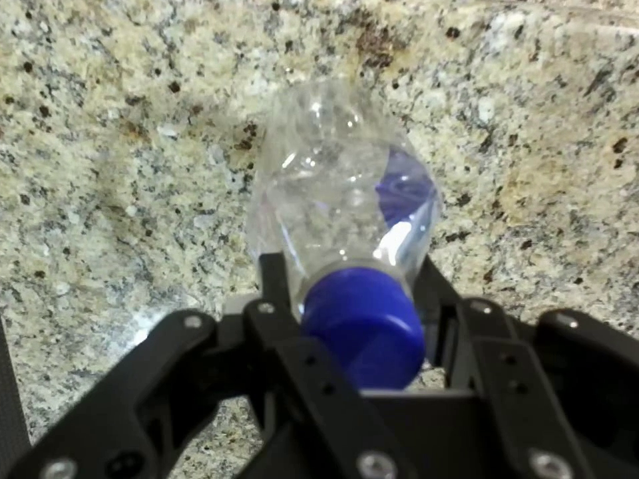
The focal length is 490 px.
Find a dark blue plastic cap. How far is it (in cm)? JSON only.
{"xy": [361, 317], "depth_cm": 11.8}
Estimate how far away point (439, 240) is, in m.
0.32
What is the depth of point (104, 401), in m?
0.09
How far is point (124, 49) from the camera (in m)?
0.27
